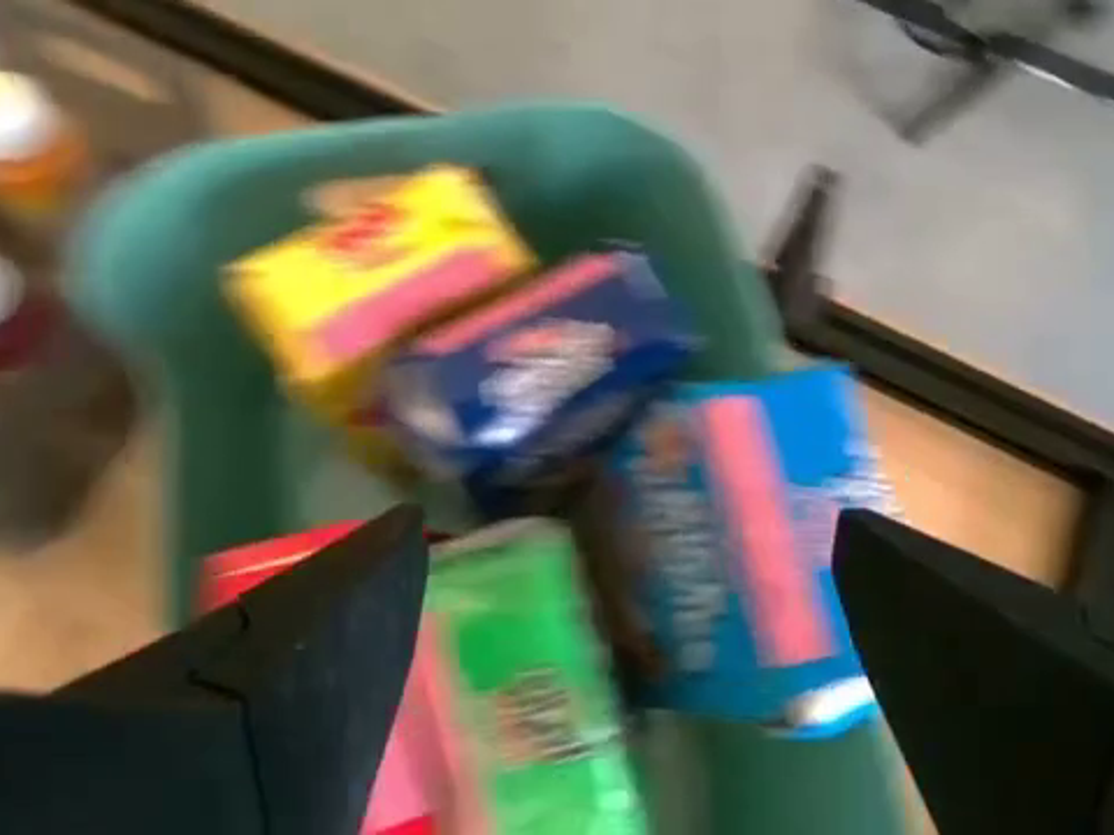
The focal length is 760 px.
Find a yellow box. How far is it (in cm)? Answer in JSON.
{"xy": [381, 270], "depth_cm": 20.2}
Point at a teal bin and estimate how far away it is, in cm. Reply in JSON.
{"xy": [595, 182], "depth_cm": 24.6}
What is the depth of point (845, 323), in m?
0.321
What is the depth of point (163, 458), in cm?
23.7
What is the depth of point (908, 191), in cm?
135.2
